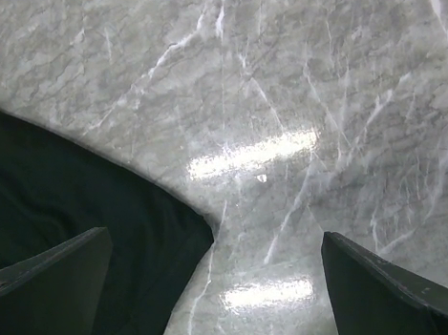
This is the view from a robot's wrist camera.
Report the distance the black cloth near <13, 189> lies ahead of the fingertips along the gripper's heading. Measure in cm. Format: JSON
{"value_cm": 11.5}
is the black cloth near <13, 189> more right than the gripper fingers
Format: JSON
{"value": false}
